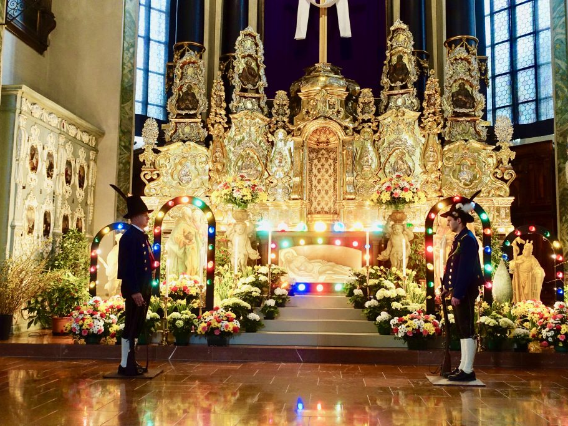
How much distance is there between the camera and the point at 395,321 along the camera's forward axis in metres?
9.48

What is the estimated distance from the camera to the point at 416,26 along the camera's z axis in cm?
1692

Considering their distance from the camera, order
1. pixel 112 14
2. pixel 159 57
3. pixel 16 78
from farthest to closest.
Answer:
pixel 159 57 > pixel 112 14 > pixel 16 78

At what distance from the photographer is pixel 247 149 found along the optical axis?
14.7 m

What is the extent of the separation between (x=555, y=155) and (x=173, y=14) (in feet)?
39.2

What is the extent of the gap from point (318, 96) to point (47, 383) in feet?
31.2

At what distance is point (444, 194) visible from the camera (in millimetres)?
14194

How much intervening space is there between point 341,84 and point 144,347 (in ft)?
26.7

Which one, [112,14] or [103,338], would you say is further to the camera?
[112,14]

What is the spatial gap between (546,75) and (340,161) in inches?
264

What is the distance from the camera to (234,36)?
1687 centimetres

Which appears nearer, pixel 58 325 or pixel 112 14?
pixel 58 325

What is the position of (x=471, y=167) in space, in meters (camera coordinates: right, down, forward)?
(4.33, -1.05, 14.20)

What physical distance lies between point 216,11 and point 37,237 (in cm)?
935

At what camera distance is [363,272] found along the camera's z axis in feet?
37.8

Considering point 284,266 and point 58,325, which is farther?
point 284,266

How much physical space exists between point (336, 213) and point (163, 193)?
13.5 ft

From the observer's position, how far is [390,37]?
15.1m

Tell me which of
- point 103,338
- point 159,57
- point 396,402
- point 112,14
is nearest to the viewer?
point 396,402

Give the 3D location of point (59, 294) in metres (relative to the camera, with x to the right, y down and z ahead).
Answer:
(-3.97, 1.43, 10.92)

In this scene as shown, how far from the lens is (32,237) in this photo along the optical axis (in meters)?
11.7

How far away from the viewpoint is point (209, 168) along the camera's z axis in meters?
14.6

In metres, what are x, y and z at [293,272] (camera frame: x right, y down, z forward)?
(0.19, 1.23, 12.81)
